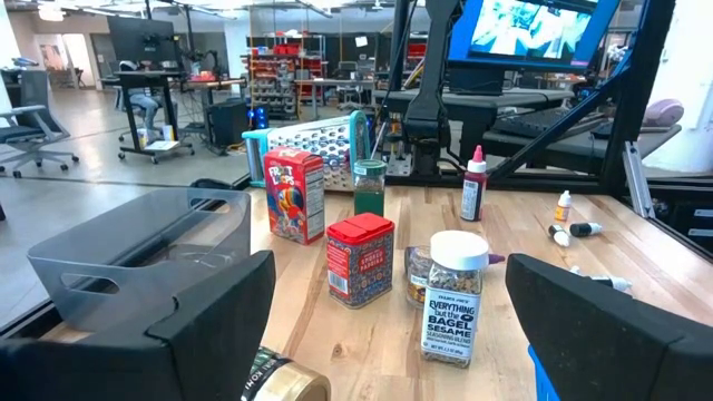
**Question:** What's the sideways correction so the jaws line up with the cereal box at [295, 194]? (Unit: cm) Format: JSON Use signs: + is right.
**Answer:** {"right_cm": -10.3}

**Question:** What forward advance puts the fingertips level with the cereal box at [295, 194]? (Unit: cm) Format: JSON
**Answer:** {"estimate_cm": 39.3}

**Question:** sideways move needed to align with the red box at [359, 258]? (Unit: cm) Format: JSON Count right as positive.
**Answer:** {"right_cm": -1.2}

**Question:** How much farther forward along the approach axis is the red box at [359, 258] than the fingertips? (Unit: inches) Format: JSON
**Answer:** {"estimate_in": 9.5}

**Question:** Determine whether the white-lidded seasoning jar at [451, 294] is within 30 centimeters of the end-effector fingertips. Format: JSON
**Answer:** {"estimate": true}

